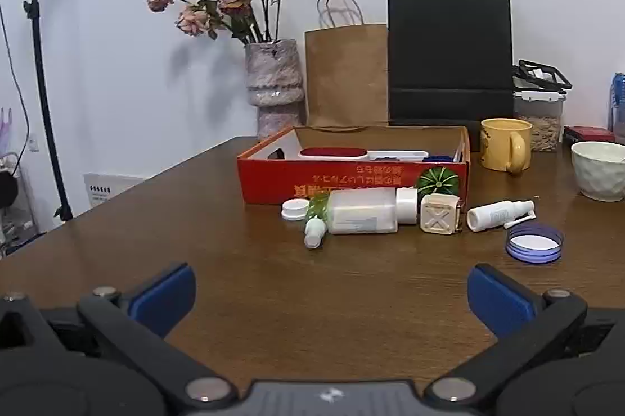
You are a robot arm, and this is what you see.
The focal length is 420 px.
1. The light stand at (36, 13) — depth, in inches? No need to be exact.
Close to 33in.
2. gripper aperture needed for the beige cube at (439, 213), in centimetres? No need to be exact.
Looks like 5cm.
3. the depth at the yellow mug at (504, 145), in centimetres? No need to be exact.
Roughly 67cm.
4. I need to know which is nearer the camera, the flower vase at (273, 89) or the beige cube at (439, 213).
The beige cube.
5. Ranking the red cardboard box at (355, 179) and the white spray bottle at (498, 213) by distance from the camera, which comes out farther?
The red cardboard box is the farther one.
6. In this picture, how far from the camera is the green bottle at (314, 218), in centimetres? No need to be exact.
It's 49cm away.
